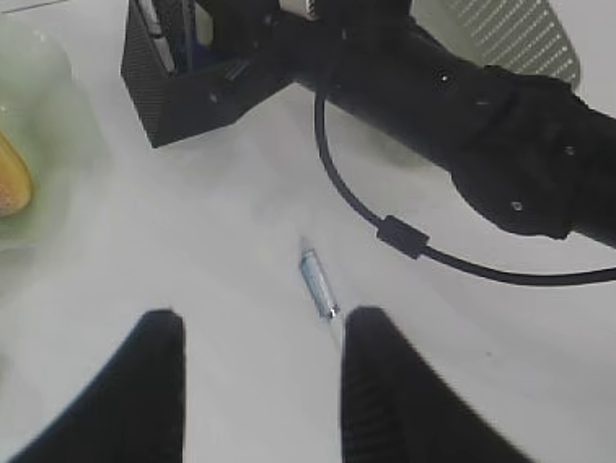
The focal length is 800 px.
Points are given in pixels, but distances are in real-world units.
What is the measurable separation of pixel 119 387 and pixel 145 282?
19.25 inches

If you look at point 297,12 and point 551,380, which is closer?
point 297,12

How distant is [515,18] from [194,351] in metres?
0.384

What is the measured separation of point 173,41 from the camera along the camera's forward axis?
0.569m

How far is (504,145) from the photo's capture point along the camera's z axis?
0.371 meters

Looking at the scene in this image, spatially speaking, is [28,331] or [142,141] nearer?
[28,331]

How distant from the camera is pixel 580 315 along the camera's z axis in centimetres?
66.0

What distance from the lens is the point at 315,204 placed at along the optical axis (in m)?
0.632

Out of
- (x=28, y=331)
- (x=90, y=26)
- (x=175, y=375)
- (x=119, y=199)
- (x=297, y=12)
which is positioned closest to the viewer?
(x=175, y=375)

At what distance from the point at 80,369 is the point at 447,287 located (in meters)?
0.281

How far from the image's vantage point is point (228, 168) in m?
0.623

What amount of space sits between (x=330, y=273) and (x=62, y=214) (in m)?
0.203

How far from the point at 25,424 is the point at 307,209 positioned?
254mm

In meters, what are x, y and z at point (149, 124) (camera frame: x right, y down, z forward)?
(-0.120, -0.080, 0.595)

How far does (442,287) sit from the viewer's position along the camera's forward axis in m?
0.636

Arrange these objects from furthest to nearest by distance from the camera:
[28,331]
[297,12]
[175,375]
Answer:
[28,331], [297,12], [175,375]

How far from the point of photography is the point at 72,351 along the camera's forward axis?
0.544 metres

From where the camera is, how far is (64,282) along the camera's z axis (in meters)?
0.558

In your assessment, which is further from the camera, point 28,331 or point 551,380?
point 551,380

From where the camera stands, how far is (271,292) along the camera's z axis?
0.596 meters

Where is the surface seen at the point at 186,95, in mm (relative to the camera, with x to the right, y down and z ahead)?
(-84, -94, 546)

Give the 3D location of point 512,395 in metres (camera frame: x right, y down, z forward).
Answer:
(0.149, 0.119, 0.620)

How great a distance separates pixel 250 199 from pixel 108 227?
4.34 inches
